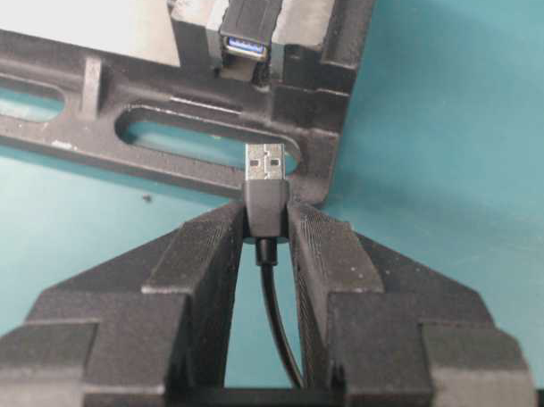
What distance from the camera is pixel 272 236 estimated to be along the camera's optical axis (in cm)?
16.5

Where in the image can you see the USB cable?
(267, 203)

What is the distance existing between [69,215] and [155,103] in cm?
6.0

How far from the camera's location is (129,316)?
82 millimetres

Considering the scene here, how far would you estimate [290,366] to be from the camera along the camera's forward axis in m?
0.175

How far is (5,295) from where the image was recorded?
0.219 m

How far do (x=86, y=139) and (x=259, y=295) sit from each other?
0.325ft

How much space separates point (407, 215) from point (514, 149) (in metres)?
0.059

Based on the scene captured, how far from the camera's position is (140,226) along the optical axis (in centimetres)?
23.5

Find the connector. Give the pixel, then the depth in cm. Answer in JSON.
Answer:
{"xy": [246, 43], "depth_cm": 20.8}

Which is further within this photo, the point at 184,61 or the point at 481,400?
the point at 184,61

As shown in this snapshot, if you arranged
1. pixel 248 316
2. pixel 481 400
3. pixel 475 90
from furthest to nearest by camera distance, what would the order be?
pixel 475 90 → pixel 248 316 → pixel 481 400

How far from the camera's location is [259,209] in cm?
16.6

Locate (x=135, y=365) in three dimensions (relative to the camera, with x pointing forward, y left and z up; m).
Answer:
(0.072, 0.017, -0.020)

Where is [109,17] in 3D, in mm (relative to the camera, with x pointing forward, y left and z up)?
(247, 69, 79)

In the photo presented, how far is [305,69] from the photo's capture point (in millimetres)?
210

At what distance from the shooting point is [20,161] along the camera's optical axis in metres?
0.251

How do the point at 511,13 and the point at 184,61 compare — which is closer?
the point at 184,61

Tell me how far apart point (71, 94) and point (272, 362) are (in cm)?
14.7
